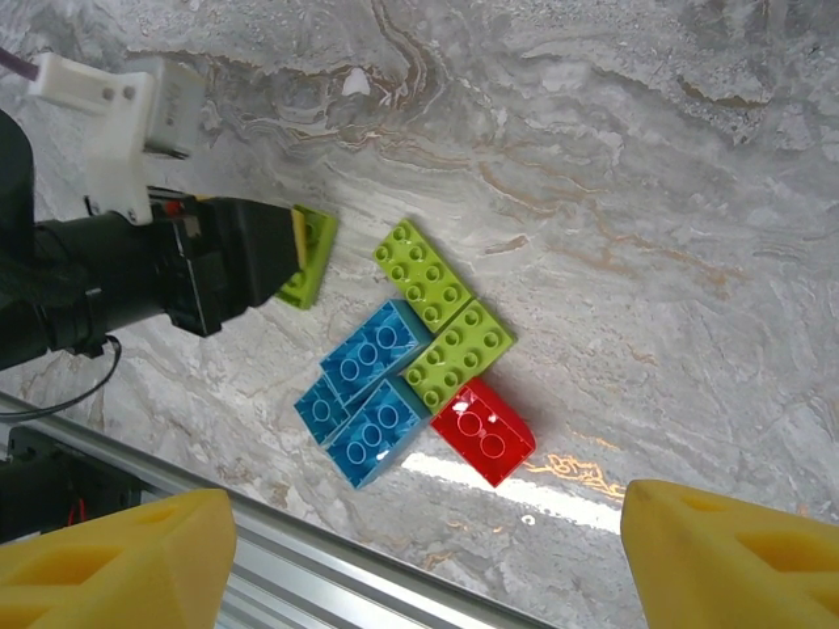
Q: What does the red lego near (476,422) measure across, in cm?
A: 4.7 centimetres
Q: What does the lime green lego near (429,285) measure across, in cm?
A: 3.0 centimetres
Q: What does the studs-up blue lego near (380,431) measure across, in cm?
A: 3.3 centimetres
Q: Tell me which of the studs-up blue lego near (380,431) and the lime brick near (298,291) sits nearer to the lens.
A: the studs-up blue lego
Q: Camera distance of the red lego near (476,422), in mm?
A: 265 millimetres
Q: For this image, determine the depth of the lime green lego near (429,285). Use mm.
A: 291 millimetres
